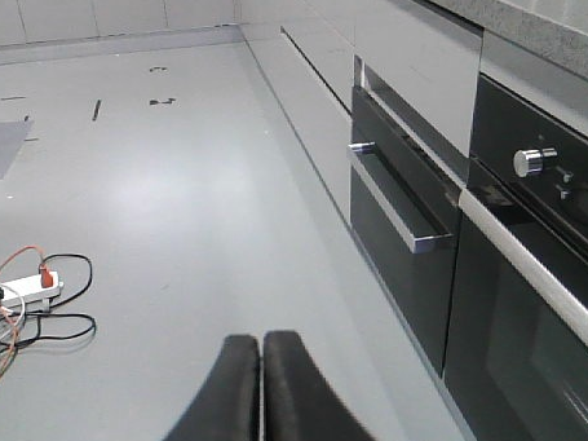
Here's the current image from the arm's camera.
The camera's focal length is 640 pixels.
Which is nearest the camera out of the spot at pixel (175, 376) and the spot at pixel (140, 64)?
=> the spot at pixel (175, 376)
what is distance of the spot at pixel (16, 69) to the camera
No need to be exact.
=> 3.6 m
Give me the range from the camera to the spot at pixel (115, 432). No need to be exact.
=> 1.3 m
